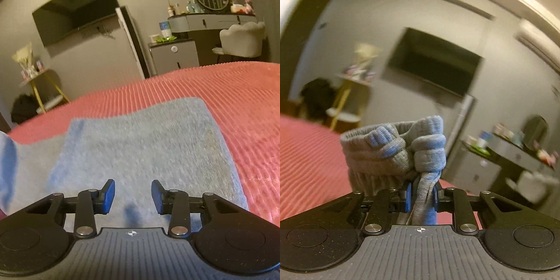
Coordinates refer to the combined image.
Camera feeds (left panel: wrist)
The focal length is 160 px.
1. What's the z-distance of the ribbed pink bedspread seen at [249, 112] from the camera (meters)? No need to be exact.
Looks like 0.26 meters.
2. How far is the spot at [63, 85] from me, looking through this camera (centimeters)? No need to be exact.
Roughly 199 centimeters from the viewpoint.
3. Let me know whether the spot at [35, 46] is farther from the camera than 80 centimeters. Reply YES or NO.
YES
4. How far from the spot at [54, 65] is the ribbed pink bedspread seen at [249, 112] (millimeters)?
Best guess: 2287 millimeters.
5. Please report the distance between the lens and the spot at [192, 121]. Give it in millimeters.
The depth is 260 millimeters.
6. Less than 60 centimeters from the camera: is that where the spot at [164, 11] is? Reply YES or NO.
NO
